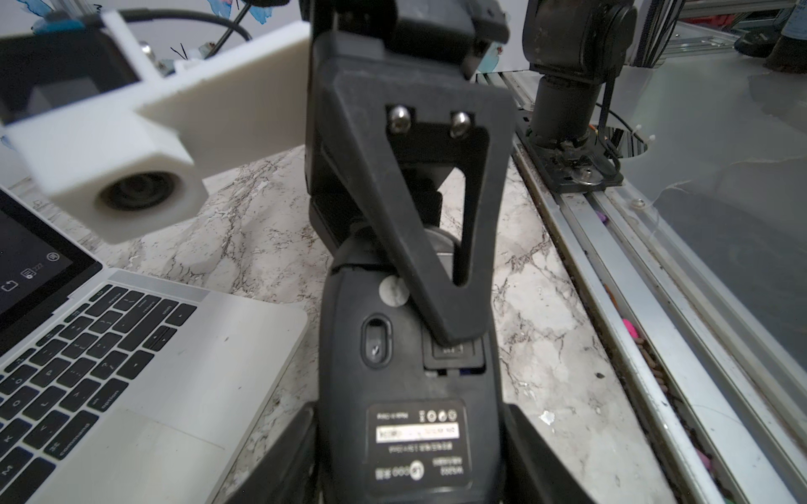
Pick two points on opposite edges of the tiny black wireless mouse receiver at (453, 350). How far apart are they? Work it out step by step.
Actual size ~ 1.8 cm
Opposite edges: (422, 350), (483, 350)
Size in the image = 483 - 422 = 61 px
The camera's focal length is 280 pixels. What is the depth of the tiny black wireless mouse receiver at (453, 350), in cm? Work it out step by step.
Depth = focal length * actual size / size in the image = 280 * 1.8 / 61 = 8.3 cm
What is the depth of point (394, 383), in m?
0.073
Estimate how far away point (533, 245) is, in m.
0.244
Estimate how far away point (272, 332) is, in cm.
19.7
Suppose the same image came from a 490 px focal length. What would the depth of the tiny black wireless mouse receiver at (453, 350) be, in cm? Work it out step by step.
Depth = focal length * actual size / size in the image = 490 * 1.8 / 61 = 14.5 cm
